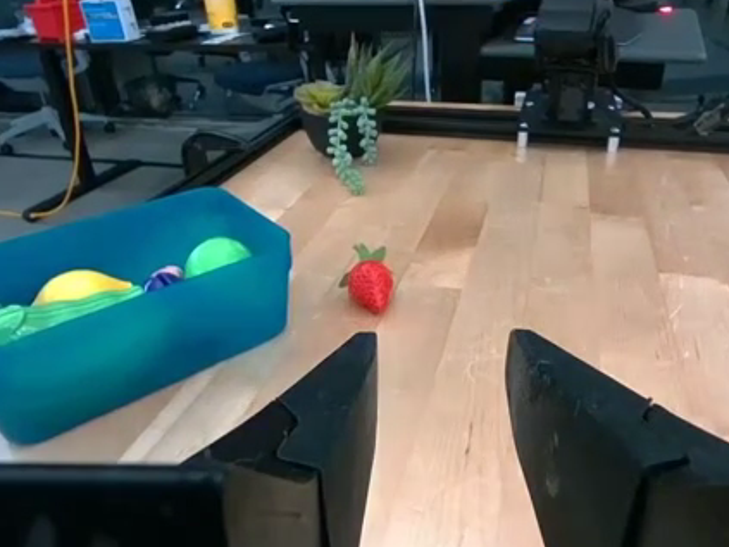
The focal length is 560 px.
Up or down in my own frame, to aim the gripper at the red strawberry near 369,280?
down
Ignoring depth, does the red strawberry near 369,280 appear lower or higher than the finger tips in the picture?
higher
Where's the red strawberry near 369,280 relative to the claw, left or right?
left
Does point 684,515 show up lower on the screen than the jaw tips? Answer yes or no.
yes
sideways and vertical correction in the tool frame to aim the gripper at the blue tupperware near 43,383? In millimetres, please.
left: 181 mm / down: 96 mm
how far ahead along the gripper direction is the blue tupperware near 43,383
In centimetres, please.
14.3 cm
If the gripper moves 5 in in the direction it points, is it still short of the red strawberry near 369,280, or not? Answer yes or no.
yes
